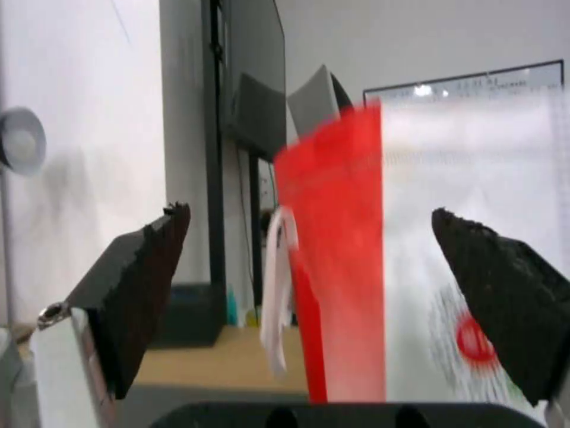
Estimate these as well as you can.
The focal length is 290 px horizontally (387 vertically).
Measured from the camera, the point at (522,27) is 242 cm away.
The depth at the point at (160,156) is 81 cm.
In this image, the depth of the point at (57,37) is roughly 84 cm.
